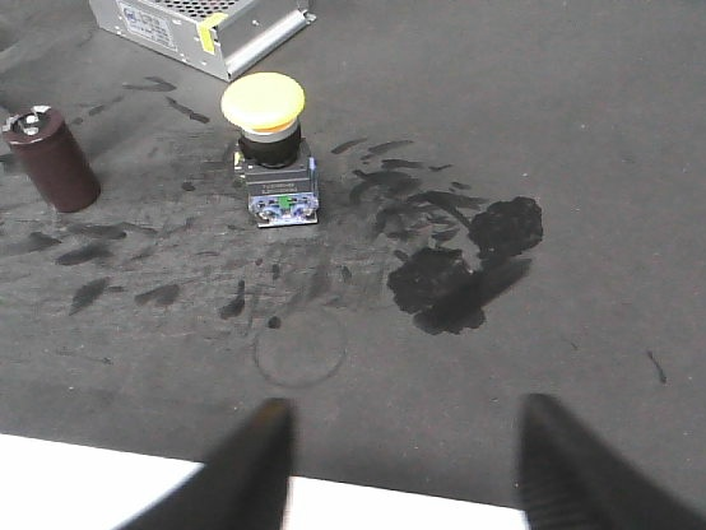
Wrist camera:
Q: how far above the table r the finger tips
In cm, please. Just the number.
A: 14
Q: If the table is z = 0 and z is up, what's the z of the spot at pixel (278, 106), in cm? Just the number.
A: 7
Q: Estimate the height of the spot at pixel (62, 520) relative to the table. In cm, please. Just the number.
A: 2
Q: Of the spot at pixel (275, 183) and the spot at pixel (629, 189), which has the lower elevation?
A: spot at pixel (629, 189)
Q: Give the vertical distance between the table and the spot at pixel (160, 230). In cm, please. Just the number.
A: 0
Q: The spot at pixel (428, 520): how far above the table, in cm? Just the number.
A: 2
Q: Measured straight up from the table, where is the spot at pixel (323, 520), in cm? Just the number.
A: 2
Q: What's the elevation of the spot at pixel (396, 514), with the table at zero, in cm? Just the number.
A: 2
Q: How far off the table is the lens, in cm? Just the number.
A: 26
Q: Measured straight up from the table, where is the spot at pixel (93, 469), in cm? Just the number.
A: 2
